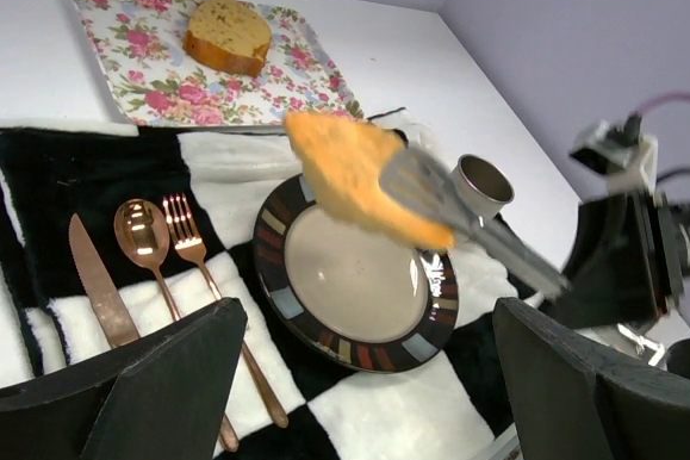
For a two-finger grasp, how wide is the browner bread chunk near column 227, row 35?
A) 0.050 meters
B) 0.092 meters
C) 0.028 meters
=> B
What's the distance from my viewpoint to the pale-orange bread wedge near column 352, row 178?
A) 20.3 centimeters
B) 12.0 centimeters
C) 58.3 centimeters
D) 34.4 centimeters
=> D
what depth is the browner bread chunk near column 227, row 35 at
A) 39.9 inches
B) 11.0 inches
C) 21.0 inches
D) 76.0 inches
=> C
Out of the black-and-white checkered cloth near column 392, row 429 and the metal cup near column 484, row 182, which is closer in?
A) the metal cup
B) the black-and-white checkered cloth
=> B
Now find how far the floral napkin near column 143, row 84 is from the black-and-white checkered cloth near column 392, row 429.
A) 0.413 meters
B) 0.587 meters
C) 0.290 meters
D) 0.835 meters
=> A
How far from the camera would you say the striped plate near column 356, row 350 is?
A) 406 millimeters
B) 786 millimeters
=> A
